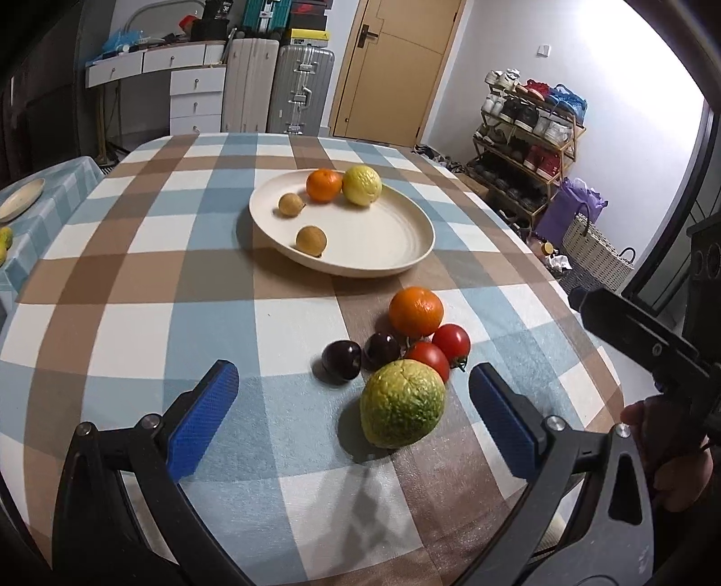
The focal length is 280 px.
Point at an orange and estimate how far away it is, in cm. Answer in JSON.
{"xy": [415, 312], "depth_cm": 19.4}
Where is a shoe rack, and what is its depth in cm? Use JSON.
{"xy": [527, 134], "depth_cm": 125.1}
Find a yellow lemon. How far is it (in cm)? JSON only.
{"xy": [361, 185], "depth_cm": 31.3}
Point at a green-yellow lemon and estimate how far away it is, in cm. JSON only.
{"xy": [402, 409], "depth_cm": 12.7}
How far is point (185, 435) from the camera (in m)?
0.062
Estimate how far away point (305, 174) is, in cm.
33.6
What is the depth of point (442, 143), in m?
2.287
